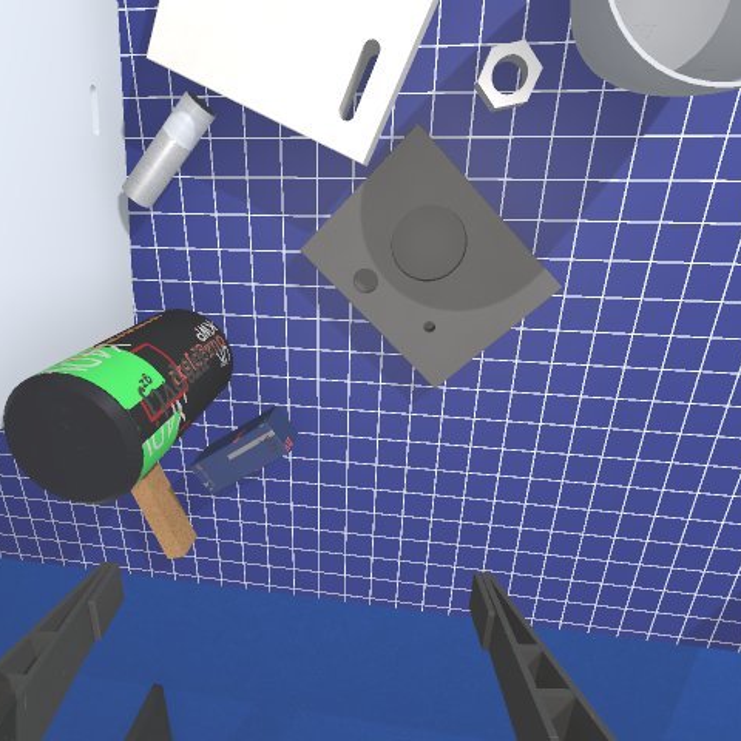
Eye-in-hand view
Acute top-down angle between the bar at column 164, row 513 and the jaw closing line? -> 70°
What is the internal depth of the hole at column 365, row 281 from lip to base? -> 0.6cm
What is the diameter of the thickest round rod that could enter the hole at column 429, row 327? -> 0.7cm
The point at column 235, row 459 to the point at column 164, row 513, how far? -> 8.4cm
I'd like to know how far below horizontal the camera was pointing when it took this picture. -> 69°
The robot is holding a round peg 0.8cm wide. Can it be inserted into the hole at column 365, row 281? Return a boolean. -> true
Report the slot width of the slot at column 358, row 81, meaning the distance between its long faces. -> 0.8cm
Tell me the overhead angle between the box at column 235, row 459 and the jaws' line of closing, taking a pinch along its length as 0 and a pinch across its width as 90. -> 36°
